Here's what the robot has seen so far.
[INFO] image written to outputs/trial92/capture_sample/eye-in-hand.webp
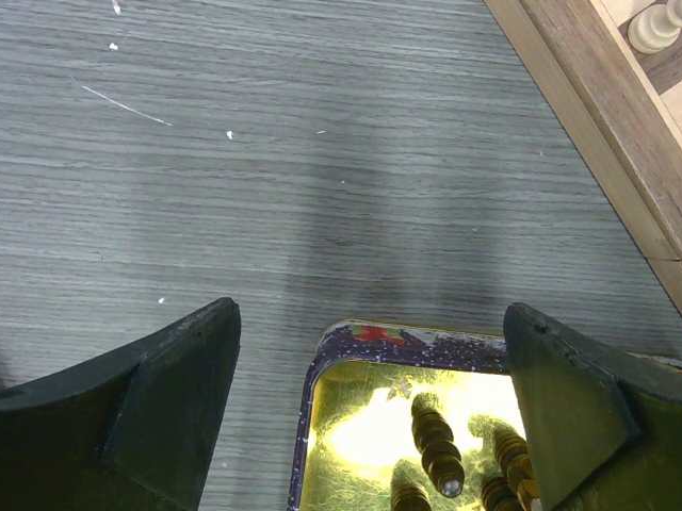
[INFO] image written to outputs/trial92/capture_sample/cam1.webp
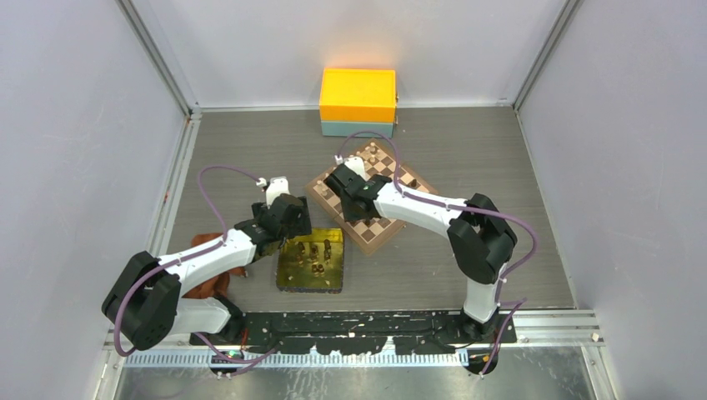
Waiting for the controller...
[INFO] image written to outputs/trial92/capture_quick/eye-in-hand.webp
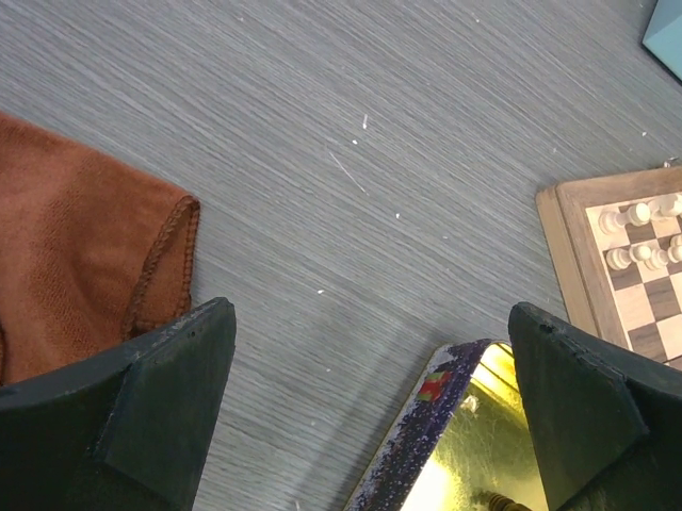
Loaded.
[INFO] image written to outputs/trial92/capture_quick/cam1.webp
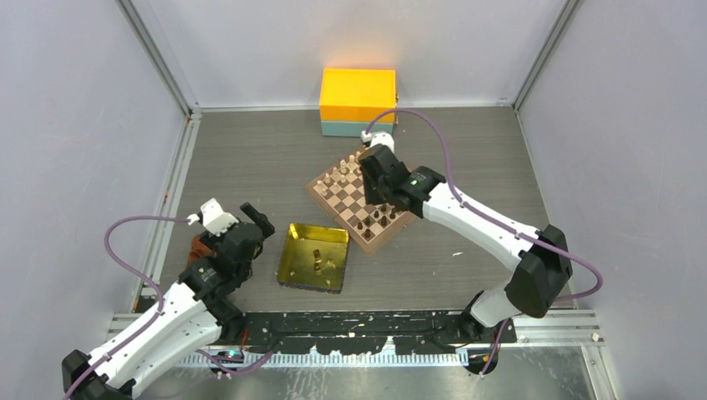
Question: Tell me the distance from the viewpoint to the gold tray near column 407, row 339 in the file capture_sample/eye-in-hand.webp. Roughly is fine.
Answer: 17 centimeters

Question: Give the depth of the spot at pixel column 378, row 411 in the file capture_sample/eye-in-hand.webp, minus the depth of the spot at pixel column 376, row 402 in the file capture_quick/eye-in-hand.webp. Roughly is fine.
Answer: -8 centimeters

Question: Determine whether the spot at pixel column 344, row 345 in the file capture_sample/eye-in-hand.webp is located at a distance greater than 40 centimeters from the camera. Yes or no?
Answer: no

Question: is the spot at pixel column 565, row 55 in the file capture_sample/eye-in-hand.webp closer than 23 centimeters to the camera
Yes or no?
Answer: yes

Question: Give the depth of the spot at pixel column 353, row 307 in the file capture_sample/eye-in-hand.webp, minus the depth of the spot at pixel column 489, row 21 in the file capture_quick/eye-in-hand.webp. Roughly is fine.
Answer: -17 centimeters

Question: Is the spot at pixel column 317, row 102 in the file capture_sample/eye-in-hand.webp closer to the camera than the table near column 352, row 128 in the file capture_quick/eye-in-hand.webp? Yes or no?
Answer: yes

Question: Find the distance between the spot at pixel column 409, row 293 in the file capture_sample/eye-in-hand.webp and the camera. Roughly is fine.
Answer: 19 centimeters

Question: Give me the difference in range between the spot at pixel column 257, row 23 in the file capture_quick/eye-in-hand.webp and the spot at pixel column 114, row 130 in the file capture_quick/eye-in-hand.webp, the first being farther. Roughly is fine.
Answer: 4 centimeters

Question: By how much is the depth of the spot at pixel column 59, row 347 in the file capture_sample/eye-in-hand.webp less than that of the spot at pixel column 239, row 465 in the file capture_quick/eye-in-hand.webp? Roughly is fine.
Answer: 5 centimeters

